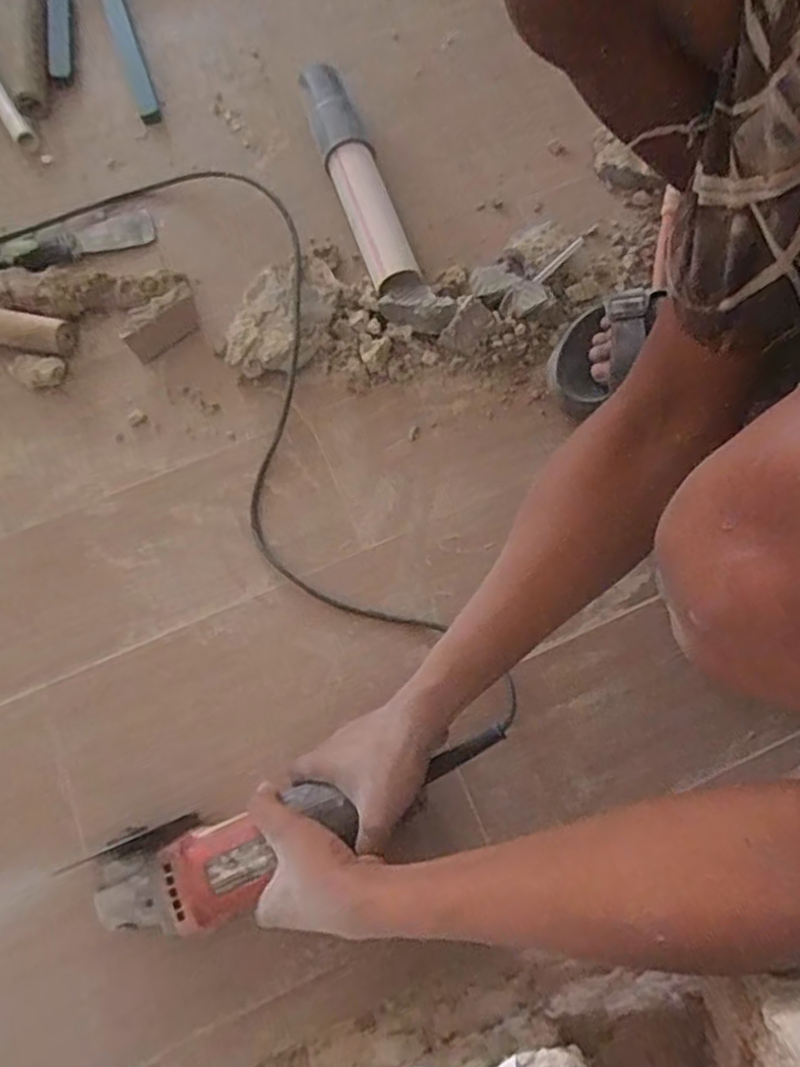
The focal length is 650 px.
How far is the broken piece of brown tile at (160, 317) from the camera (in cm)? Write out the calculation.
Opposite edges: (126, 346), (195, 300)
Real span ≈ 8.2 cm
Span in pixels = sqrt((195 - 126)^2 + (346 - 300)^2) = 83 px
Distance = focal length * real span / span in pixels = 650 * 8.2 / 83 = 64.2 cm
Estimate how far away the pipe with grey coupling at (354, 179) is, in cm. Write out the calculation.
Opposite edges: (312, 64), (405, 294)
Real span ≈ 26.3 cm
Span in pixels = sqrt((405 - 312)^2 + (294 - 64)^2) = 248 px
Distance = focal length * real span / span in pixels = 650 * 26.3 / 248 = 68.9 cm
